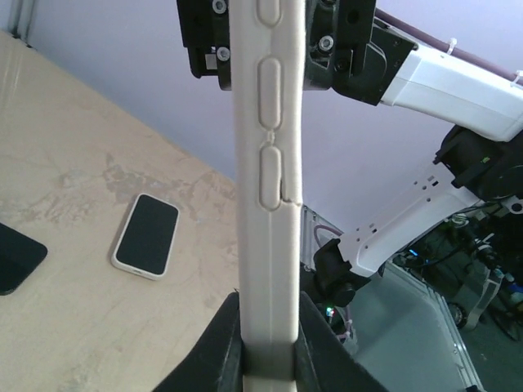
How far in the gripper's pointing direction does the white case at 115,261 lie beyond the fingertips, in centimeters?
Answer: 27.0 cm
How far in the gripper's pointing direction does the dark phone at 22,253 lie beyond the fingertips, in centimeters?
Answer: 22.3 cm
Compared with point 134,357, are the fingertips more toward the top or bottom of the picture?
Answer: top
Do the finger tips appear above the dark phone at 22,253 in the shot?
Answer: no
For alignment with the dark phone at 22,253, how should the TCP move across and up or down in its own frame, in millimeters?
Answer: left: 277 mm, down: 142 mm
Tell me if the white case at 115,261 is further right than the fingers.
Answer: no
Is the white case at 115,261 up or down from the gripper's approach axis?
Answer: down
